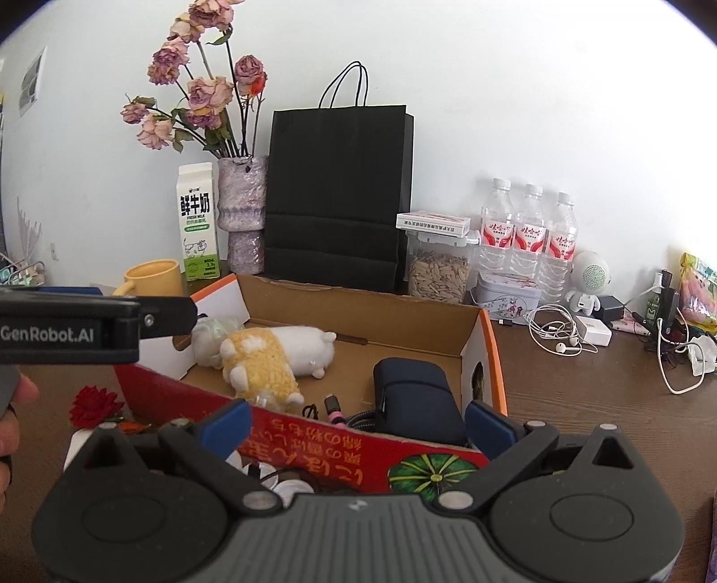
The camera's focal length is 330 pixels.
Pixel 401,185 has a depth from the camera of 48.4 cm.
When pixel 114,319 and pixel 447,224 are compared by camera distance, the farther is pixel 447,224.
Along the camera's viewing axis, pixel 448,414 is 24.6 cm out.
